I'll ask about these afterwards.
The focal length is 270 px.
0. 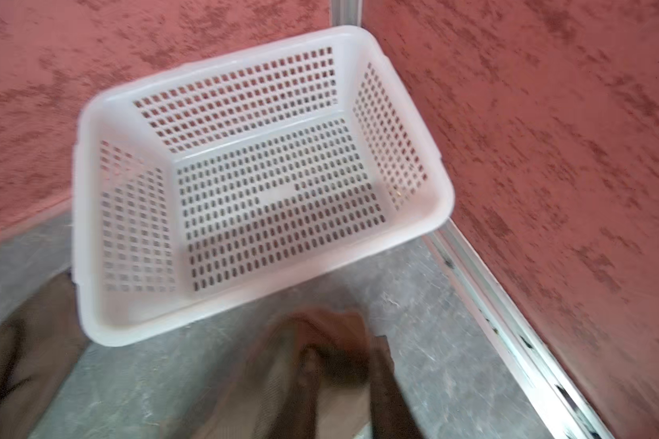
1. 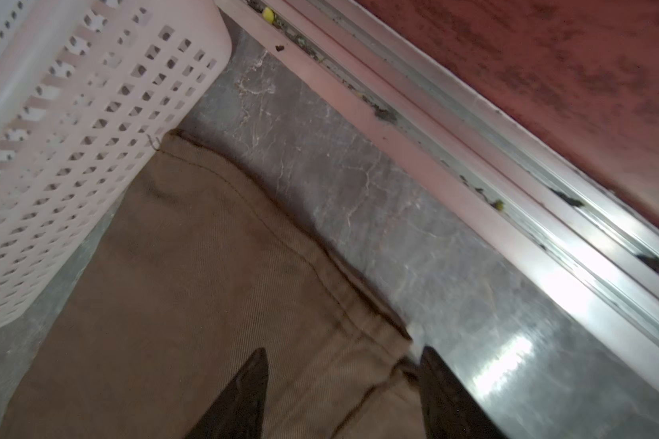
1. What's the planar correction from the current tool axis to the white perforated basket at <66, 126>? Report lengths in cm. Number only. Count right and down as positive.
-12.3, -6.6
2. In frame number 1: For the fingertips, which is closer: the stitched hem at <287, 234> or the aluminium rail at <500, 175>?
stitched hem
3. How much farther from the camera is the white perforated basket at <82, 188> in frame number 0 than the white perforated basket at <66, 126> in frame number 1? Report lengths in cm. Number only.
13.9
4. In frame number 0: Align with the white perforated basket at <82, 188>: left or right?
left
